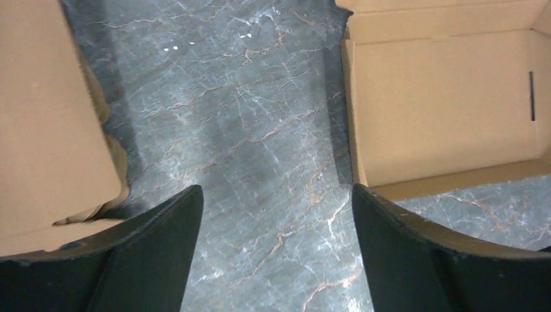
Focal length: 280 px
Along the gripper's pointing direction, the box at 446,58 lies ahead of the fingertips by 0.158 m.
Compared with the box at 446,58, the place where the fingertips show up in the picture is lower.
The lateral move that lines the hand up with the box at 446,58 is 0.161 m to the right.
